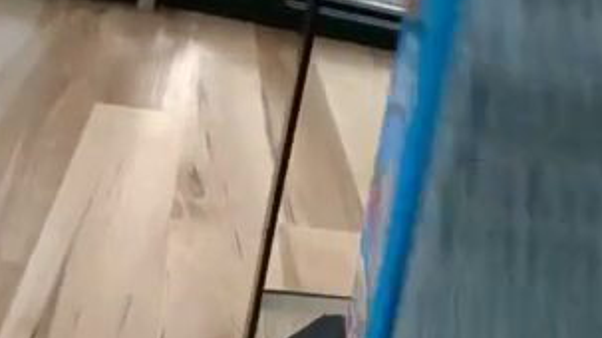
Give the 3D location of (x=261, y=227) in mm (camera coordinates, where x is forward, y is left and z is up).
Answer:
(291, 16, -26)

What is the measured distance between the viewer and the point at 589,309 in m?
0.048

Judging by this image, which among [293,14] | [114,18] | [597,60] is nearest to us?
[597,60]

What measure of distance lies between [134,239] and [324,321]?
18.0 centimetres

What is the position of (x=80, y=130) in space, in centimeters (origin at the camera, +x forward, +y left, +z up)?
(33.8, 10.3, 1.7)

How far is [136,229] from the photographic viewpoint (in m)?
0.273

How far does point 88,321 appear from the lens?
0.222m

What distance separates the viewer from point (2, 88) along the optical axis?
0.363 meters

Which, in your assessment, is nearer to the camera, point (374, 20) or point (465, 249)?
point (465, 249)

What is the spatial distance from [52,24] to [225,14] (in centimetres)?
14.1

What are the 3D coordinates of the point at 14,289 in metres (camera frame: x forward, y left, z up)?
(0.230, 0.093, -0.041)

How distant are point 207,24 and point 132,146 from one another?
223 millimetres

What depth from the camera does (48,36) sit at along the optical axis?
438 millimetres

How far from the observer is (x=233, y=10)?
21.88 inches

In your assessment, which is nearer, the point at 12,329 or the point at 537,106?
the point at 537,106

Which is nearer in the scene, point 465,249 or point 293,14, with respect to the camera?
point 465,249

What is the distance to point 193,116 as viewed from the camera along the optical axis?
14.93 inches

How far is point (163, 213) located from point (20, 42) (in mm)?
193

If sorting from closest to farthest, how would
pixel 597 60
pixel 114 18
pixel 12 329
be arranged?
pixel 597 60
pixel 12 329
pixel 114 18

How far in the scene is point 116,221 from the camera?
0.276 meters

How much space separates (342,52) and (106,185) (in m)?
0.299

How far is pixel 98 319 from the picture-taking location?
0.224 metres
